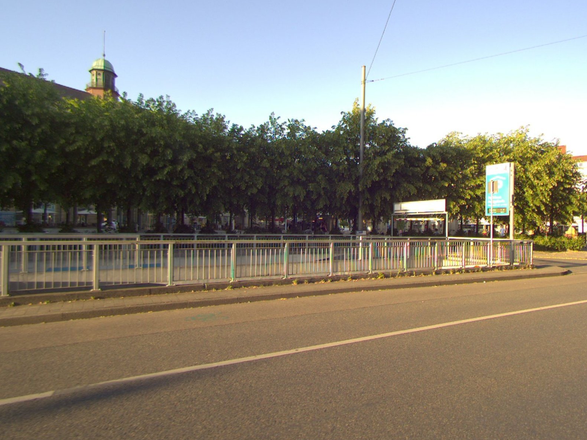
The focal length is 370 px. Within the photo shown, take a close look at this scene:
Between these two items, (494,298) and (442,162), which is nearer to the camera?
(494,298)

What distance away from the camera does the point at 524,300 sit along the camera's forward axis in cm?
740

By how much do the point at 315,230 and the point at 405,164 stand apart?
7041 mm

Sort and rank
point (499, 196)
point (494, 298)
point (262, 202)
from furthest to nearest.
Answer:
point (262, 202)
point (499, 196)
point (494, 298)

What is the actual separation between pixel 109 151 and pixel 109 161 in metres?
0.66

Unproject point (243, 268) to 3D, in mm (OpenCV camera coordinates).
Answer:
(-1707, 1605, 12697)

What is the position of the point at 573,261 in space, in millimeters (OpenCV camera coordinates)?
(13540, 1938, 16993)

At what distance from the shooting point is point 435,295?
814 centimetres

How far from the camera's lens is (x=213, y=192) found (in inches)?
882

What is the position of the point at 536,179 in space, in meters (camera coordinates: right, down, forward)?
(15.65, -2.51, 22.78)

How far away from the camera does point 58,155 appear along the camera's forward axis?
16563mm

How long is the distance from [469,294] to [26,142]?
1847 centimetres

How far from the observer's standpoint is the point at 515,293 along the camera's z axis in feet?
27.0

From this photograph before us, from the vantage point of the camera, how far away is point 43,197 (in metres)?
16.3

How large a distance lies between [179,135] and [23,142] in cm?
635

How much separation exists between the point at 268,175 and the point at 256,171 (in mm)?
3408

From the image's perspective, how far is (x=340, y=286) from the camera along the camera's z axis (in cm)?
886

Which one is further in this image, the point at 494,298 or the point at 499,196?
the point at 499,196

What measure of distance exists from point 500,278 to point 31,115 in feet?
61.3

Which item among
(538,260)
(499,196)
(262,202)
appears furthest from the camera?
(262,202)

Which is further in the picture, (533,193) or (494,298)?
(533,193)

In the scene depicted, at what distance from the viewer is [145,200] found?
18.1 meters

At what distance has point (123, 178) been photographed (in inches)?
710
